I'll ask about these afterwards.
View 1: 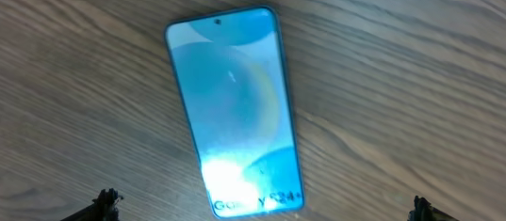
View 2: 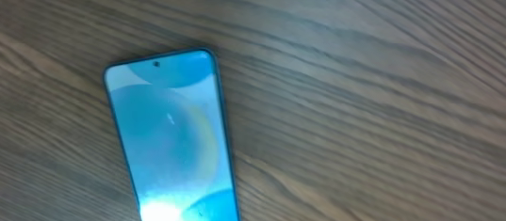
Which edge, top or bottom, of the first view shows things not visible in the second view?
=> bottom
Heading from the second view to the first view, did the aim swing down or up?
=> down
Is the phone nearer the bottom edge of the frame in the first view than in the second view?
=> no
